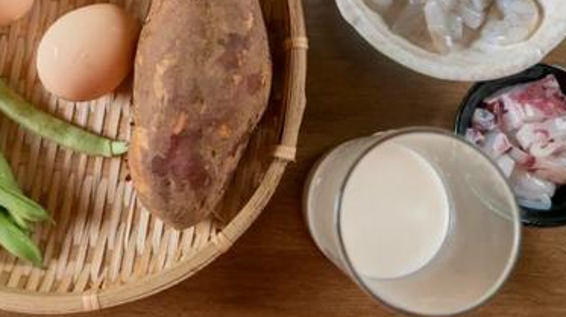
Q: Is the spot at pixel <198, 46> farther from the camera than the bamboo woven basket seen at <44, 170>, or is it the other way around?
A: The bamboo woven basket seen at <44, 170>.
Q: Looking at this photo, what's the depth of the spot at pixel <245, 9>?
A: 17.5 in.
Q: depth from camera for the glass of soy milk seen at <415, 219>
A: 17.5 in.
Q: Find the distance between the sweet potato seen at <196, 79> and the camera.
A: 16.9 in.
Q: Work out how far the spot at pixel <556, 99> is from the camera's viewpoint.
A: 18.8 in.
